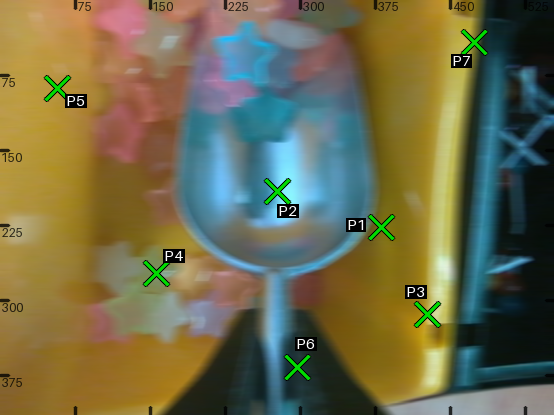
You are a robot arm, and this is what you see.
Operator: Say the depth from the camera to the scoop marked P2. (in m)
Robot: Approximately 0.120 meters.
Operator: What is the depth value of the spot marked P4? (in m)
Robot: Approximately 0.139 meters.
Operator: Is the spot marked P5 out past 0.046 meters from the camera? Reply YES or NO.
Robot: YES.
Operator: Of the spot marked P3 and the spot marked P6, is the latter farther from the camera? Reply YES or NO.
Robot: NO.
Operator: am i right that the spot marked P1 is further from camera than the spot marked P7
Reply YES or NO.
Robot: YES.
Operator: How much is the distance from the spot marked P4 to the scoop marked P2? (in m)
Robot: Approximately 0.063 meters.
